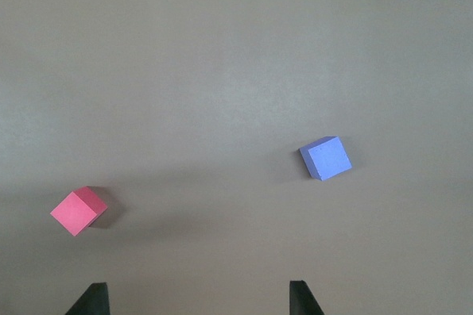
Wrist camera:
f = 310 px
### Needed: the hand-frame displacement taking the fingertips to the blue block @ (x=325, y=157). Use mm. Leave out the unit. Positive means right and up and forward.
(195, 46, 371)

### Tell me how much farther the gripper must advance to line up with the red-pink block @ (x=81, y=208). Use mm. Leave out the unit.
375

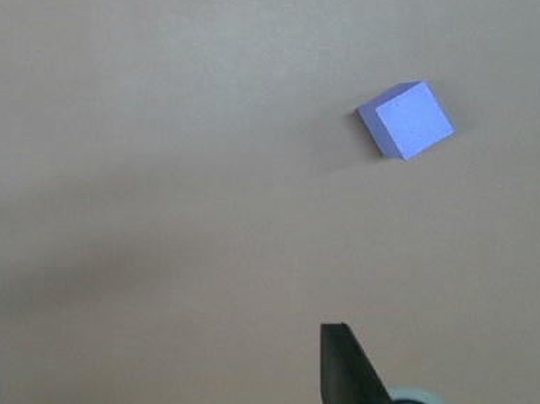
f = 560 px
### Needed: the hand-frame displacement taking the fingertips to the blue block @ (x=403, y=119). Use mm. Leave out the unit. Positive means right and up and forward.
(220, 28, 388)

